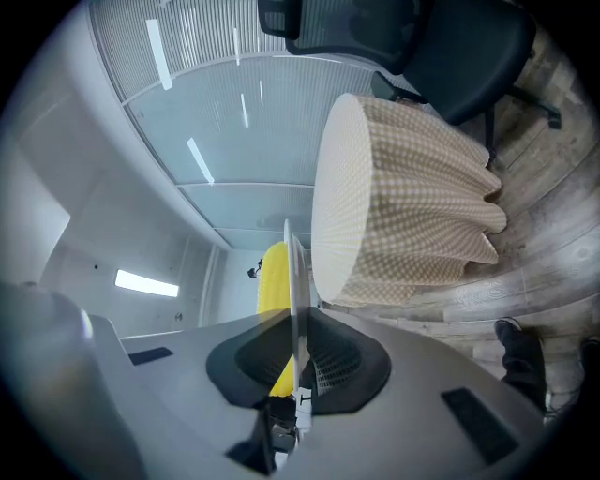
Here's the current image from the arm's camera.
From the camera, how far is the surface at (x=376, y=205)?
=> 0.27 m
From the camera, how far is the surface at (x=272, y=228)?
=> 2.30 m
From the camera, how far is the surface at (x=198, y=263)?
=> 2.94 m
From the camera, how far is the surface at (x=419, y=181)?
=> 0.24 m
